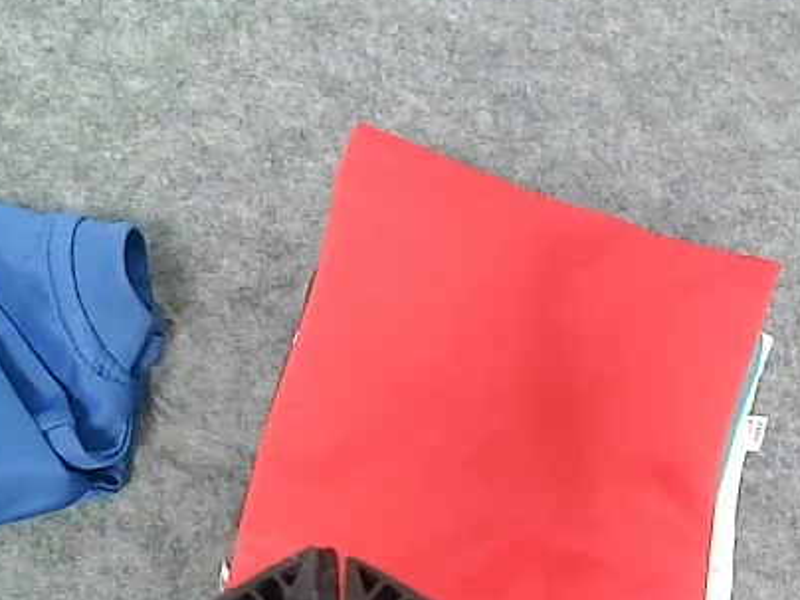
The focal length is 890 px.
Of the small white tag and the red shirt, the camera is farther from the small white tag.
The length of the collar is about 5 centimetres.
